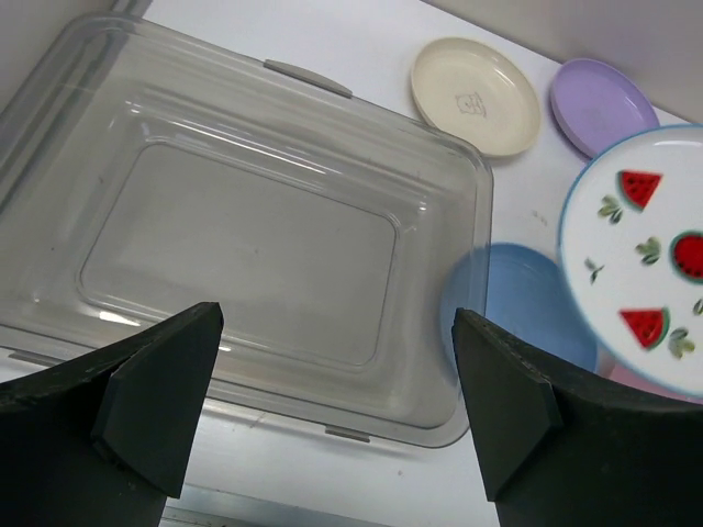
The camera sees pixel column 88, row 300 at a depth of 38.0cm.
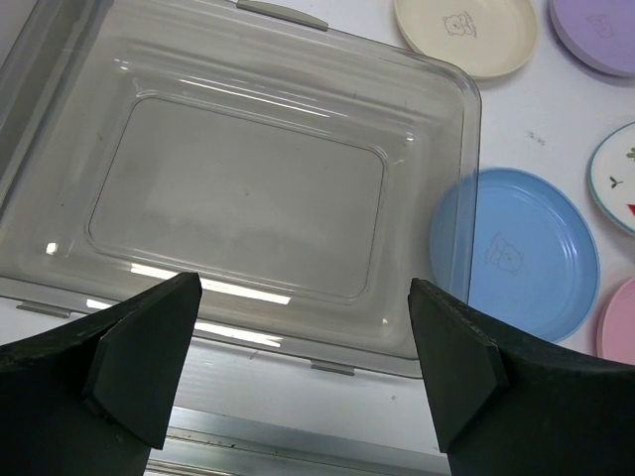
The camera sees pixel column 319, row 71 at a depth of 45.8cm.
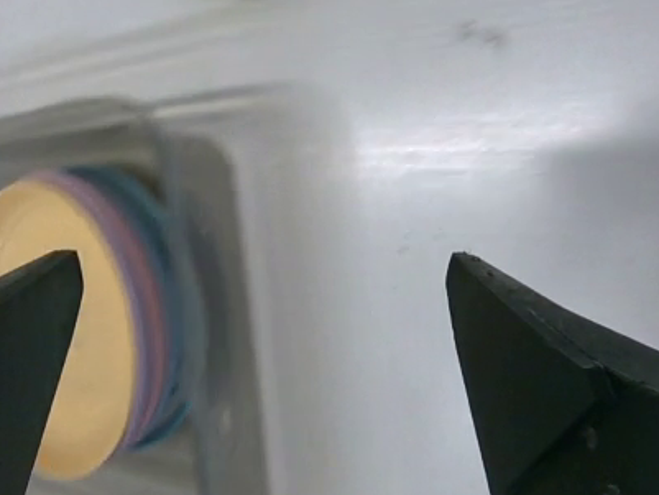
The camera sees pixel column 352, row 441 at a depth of 38.6cm.
